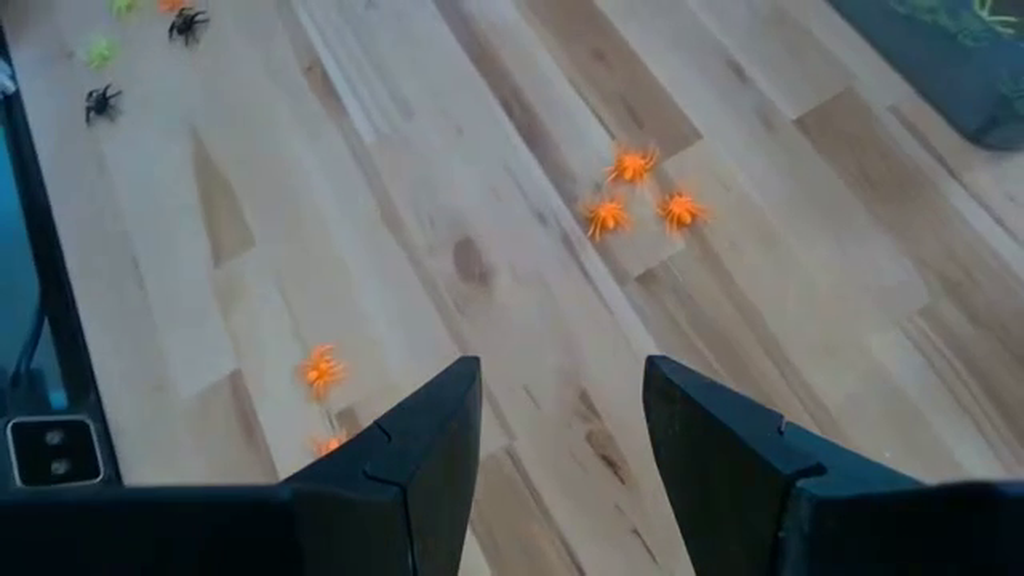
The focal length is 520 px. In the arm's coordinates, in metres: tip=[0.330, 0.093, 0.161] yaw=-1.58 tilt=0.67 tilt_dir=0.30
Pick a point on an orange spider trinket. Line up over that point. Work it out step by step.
Orange spider trinket: at (605, 213)
Going straight down, the gripper lands at: (618, 409)
Error right in the image: about -0.003 m
Error up in the image: about 0.109 m
Image right, in the arm's axes = (cos(yaw), sin(yaw)) = (cos(-1.58), sin(-1.58)) = (-0.009, -1.000)
Image up, in the arm's axes = (-sin(yaw), cos(yaw)) = (1.000, -0.009)
Move = error right * image right + error up * image up = -0.003 * (-0.009, -1.000) + 0.109 * (1.000, -0.009) = (0.109, 0.002) m
New position = tip + move = (0.330, 0.093) + (0.109, 0.002) = (0.439, 0.095) m
Distance to move = sqrt(0.109^2 + 0.002^2) = 0.109 m
Lined up before the move (within 0.02 m)? 0.109 >= 0.02, so no
